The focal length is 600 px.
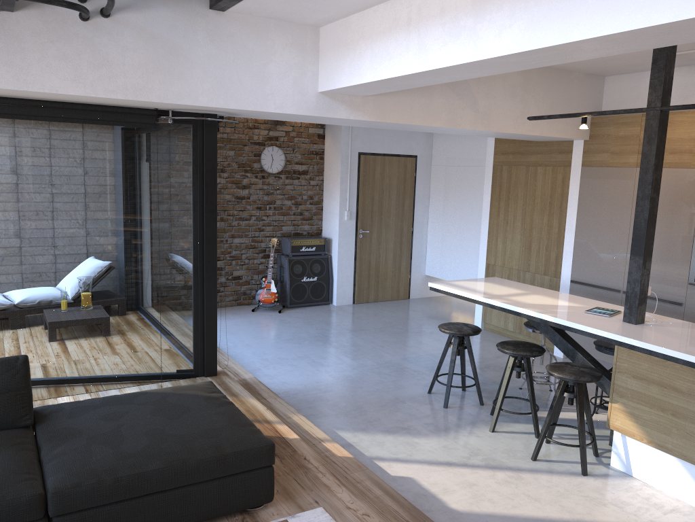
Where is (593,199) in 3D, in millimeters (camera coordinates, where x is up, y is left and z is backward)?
(696, -2423, -5927)

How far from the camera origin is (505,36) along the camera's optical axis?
9.17ft

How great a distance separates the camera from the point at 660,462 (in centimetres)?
369

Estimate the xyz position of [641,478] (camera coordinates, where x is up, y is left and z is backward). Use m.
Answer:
(-1.32, -1.86, -3.81)

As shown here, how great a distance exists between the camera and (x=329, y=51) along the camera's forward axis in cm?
420

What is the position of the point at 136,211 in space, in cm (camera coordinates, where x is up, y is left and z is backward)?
(44, 159, -452)

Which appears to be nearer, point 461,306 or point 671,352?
point 671,352

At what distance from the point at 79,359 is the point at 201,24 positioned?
2620 millimetres

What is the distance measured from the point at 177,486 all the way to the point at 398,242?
6.42m

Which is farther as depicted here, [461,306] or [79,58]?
[461,306]

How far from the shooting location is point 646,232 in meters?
3.97

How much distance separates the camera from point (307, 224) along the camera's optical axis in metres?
8.52

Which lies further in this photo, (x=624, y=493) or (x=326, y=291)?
(x=326, y=291)

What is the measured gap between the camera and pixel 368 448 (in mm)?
4123

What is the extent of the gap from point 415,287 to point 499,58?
20.9 ft

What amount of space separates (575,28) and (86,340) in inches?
154

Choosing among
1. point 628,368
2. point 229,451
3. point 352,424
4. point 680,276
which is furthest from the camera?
point 680,276

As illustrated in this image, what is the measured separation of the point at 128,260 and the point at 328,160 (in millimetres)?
4331

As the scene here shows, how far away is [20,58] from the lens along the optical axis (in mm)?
3399

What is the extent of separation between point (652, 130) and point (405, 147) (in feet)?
16.2

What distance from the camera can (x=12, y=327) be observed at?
445cm

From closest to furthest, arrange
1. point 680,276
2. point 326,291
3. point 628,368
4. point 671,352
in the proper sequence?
point 671,352 → point 628,368 → point 680,276 → point 326,291

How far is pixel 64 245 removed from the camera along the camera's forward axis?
4.44 m
